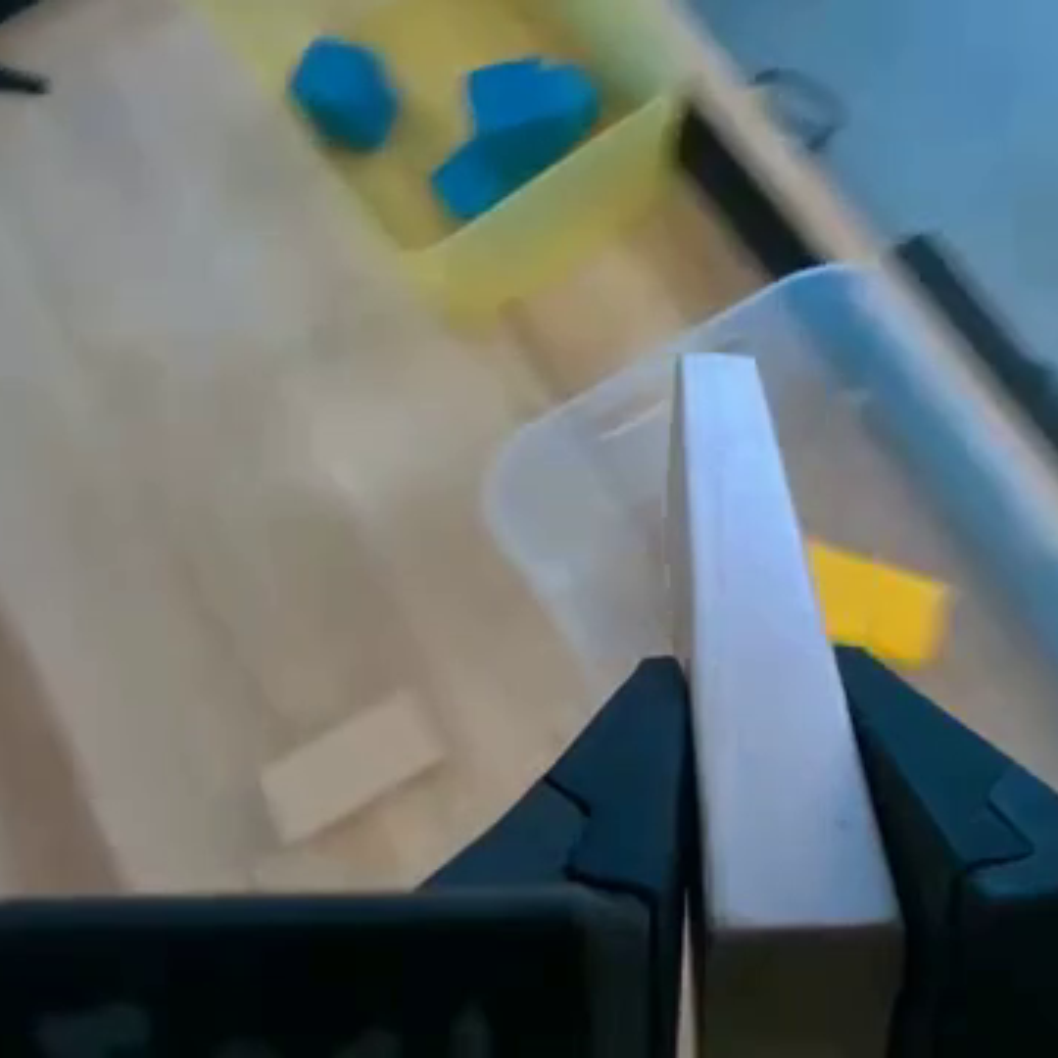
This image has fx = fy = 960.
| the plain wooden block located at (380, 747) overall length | 0.063 m. |
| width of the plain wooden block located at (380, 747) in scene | 0.029 m. |
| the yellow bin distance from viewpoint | 0.350 m. |
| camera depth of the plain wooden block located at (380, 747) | 0.333 m. |
